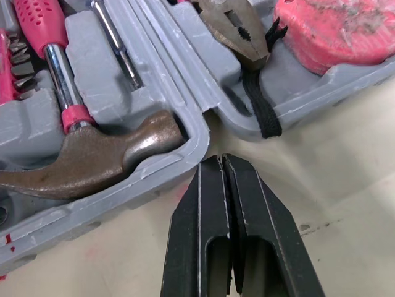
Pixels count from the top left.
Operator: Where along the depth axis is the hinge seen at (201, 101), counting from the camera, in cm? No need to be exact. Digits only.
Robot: 10
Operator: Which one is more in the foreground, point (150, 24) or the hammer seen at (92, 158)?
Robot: hammer seen at (92, 158)
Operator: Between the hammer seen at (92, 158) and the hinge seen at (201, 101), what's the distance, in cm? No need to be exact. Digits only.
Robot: 5
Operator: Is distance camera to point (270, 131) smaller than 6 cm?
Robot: no
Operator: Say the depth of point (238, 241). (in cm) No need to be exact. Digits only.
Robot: 6
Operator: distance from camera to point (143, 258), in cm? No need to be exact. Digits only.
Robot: 10
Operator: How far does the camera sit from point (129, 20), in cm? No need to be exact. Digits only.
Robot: 12
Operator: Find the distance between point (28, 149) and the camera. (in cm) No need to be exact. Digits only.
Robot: 10
